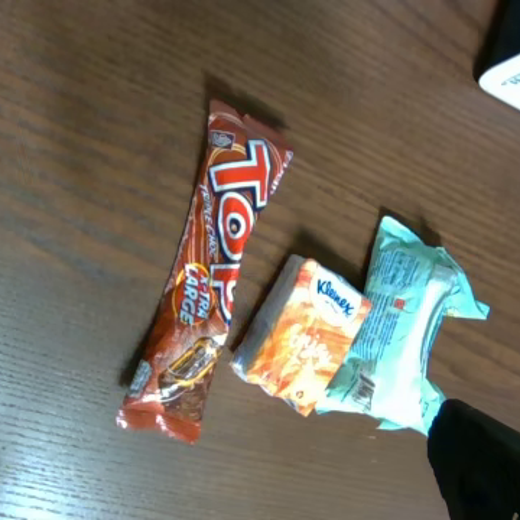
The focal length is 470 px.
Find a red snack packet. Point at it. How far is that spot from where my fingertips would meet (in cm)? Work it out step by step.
Where the fingertips would meet: at (199, 426), depth ≈ 9.5 cm
Red snack packet: at (247, 158), depth ≈ 22.7 cm
Forward = object depth − fingertip depth = 22.7 − 9.5 = 13.2 cm
Right of the fingertips ≈ 2.2 cm
Down from the fingertips ≈ -8.3 cm
Total distance = √(forward² + right² + down²) = √(13.2² + 2.2² + (-8.3)²) = 15.7 cm
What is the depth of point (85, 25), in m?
0.226
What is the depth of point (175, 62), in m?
0.241
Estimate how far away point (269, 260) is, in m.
0.272
